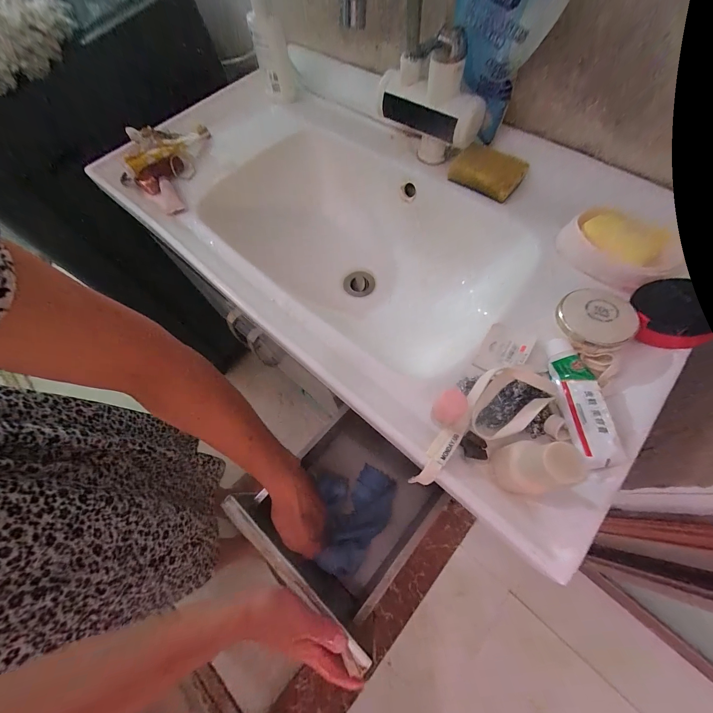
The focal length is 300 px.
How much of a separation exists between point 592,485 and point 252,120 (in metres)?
0.82

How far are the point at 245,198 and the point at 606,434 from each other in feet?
2.00

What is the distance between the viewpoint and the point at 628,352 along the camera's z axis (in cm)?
31.2

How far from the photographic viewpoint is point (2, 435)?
1.145 feet

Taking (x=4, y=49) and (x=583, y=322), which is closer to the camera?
(x=583, y=322)

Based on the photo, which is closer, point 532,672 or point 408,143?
point 408,143

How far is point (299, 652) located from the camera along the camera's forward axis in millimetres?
316

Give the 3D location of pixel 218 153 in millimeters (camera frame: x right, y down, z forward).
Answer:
(-233, -343, 507)

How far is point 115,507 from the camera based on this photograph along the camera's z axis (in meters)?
0.46

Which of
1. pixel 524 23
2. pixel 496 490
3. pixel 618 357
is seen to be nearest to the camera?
pixel 496 490

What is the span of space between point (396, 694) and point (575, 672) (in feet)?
1.47

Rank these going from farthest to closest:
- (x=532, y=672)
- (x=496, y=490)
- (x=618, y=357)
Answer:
(x=532, y=672) > (x=618, y=357) > (x=496, y=490)

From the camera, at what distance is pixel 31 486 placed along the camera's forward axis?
36.6 cm

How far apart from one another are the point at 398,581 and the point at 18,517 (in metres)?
0.85

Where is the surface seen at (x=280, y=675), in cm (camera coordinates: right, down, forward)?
(-23.7, 99.1, 93.1)

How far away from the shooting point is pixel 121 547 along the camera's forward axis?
1.552 ft

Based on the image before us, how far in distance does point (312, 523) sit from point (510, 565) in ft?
2.64

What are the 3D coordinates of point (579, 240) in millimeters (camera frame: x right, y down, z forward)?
(283, -147, 381)

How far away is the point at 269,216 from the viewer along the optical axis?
0.54 metres

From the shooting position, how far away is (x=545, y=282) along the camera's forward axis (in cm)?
37.6

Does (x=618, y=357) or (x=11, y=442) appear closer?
(x=618, y=357)

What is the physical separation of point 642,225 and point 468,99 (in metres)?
0.28

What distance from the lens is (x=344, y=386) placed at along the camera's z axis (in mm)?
302
